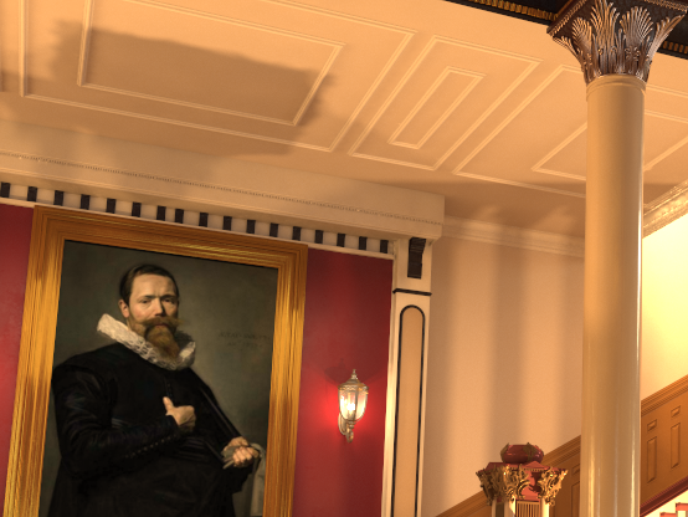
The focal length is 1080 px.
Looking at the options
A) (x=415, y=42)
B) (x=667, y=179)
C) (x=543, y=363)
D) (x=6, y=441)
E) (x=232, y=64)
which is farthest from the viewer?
(x=543, y=363)

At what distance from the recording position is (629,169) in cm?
649

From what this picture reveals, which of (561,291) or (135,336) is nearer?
(135,336)

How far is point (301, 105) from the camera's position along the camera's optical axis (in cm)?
954

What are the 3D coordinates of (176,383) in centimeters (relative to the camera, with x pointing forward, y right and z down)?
(1036, -155, 118)

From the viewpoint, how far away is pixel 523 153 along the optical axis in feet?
33.3

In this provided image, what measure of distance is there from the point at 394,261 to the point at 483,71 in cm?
305

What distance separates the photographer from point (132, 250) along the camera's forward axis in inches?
418

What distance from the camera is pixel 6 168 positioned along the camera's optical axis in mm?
10161

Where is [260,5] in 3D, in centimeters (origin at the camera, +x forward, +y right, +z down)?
(810, -59, -174)

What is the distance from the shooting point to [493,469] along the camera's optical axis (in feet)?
23.4

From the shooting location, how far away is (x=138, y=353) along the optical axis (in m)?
10.3

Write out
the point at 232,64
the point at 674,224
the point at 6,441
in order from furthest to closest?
the point at 674,224 → the point at 6,441 → the point at 232,64

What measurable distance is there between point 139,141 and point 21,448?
2.96 meters

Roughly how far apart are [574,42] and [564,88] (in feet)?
6.44

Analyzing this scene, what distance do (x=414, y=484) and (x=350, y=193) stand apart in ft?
9.68

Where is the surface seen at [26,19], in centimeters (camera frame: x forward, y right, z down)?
(854, -228, -167)

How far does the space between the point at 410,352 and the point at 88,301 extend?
122 inches

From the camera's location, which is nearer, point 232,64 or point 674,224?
point 232,64

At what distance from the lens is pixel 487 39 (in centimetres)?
827

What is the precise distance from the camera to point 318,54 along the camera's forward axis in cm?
868

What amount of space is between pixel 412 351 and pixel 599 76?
4.79 metres

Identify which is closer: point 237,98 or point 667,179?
point 237,98
